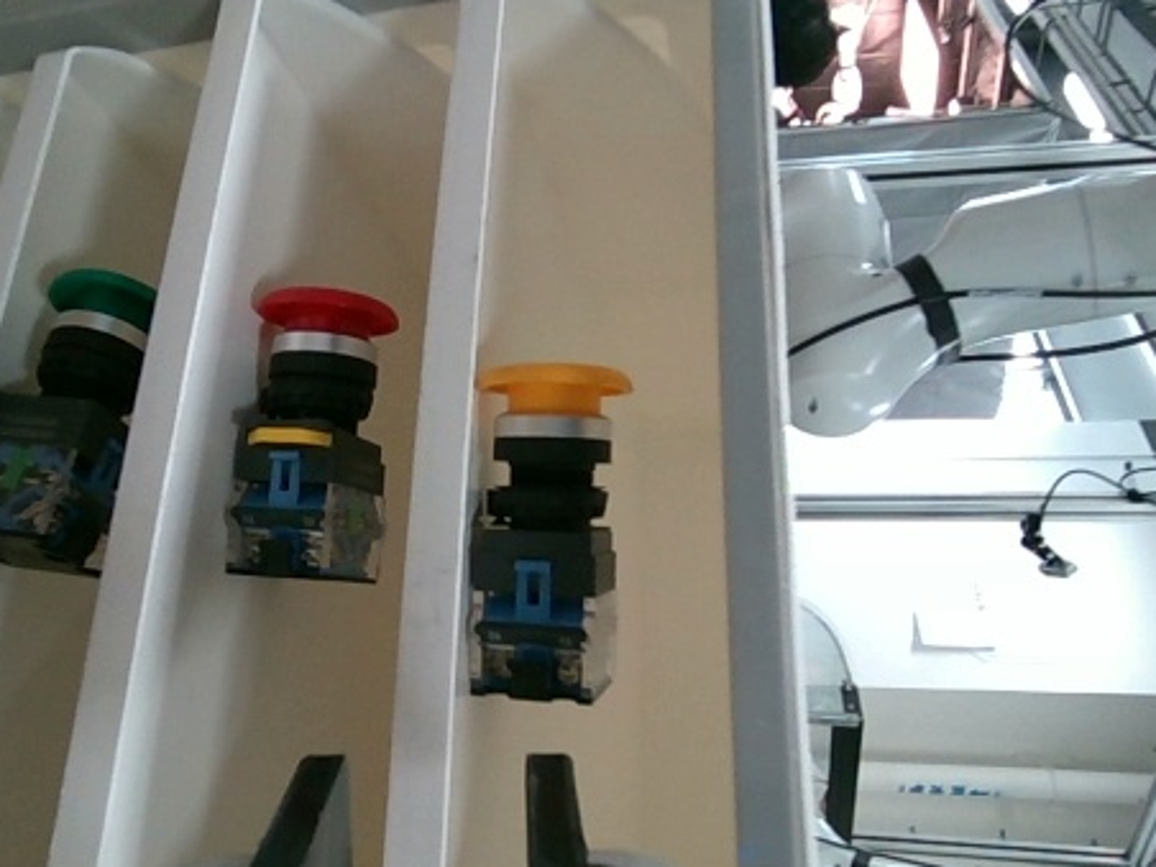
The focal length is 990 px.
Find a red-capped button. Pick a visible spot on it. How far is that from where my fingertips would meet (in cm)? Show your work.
Where the fingertips would meet: pixel (439, 813), depth ~ 16.4 cm
Red-capped button: pixel (308, 310), depth ~ 25.6 cm
Ahead = object depth - fingertip depth = 25.6 - 16.4 = 9.2 cm
Right of the fingertips ~ -3.9 cm
Down from the fingertips ~ -9.5 cm
Total distance = sqrt(ahead**2 + right**2 + down**2) = sqrt(9.2**2 + (-3.9)**2 + (-9.5)**2) = 13.8 cm
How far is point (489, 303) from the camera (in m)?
0.241
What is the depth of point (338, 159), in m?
0.305
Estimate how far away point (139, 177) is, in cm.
30.3
